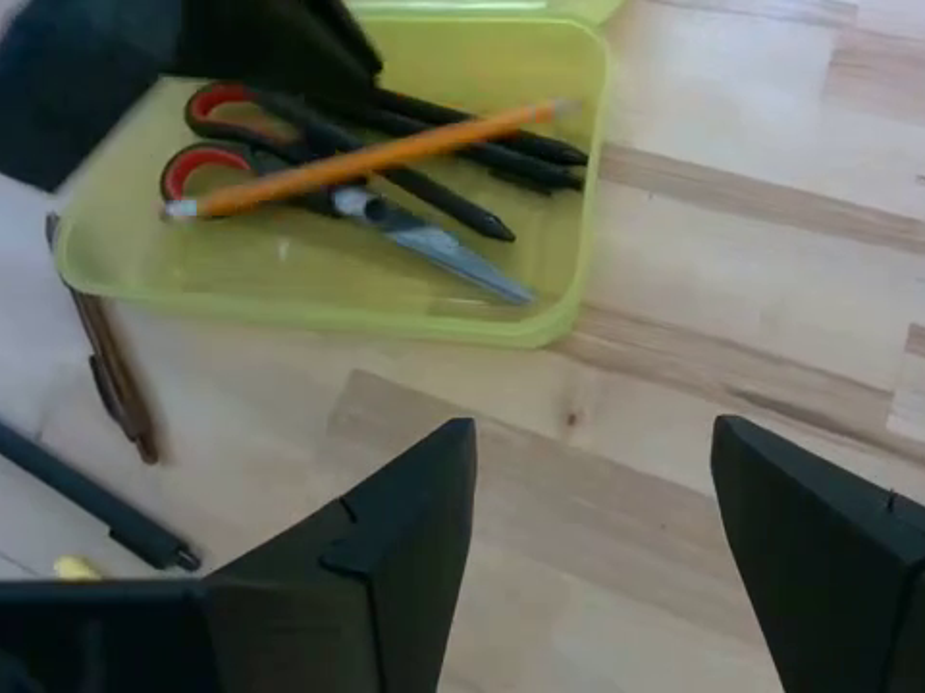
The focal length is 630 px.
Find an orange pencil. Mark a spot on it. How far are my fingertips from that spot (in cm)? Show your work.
Where the fingertips would meet: at (611, 454), depth ≈ 10.9 cm
Orange pencil: at (288, 183), depth ≈ 27.1 cm
Ahead = object depth - fingertip depth = 27.1 - 10.9 = 16.2 cm
Right of the fingertips ≈ -12.4 cm
Down from the fingertips ≈ -8.9 cm
Total distance = sqrt(ahead^2 + right^2 + down^2) = sqrt(16.2^2 + (-12.4)^2 + (-8.9)^2) = 22.3 cm
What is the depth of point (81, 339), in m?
0.284
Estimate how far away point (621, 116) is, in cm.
28.3
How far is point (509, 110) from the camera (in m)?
0.286
